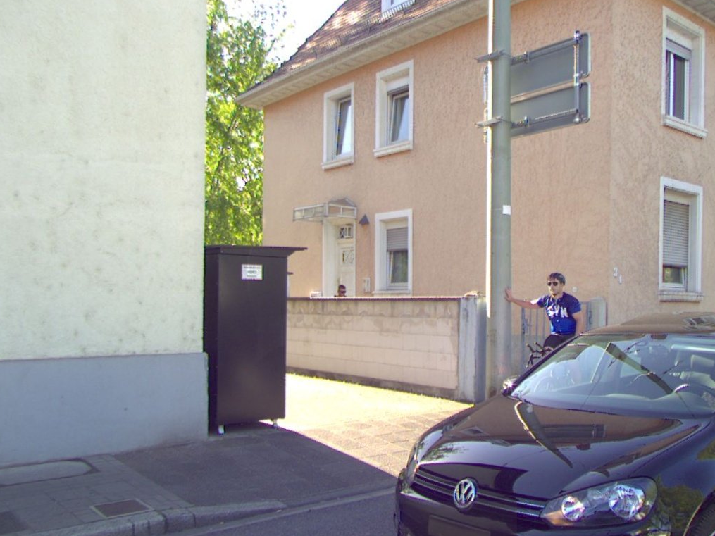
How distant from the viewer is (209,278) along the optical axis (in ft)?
24.7

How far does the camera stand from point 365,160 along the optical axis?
17.4m

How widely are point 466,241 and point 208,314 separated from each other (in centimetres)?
814

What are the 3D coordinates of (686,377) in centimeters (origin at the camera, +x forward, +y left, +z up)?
(501, -241, -77)

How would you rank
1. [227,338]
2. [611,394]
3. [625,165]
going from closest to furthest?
[611,394], [227,338], [625,165]

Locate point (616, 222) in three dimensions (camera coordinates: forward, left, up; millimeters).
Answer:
(12103, -4506, 749)

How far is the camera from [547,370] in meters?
4.76

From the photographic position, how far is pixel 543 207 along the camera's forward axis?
43.2ft

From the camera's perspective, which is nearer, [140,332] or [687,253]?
[140,332]

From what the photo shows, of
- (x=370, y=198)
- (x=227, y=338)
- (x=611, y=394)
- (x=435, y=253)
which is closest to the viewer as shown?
(x=611, y=394)

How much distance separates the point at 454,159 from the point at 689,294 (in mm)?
5440

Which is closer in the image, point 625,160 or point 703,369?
point 703,369

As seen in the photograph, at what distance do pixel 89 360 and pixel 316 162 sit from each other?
13166 mm

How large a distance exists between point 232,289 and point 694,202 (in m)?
10.7

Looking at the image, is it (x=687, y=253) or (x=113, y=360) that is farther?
(x=687, y=253)

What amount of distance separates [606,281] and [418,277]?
472 centimetres

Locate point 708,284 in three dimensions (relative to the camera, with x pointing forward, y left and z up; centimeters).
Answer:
(1421, -723, -33)

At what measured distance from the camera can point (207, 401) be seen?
7.16m

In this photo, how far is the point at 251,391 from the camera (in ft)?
24.9

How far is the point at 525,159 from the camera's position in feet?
44.5

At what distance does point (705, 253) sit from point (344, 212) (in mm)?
8191

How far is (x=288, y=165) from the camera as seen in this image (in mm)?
20184

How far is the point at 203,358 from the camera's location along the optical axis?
7.19m
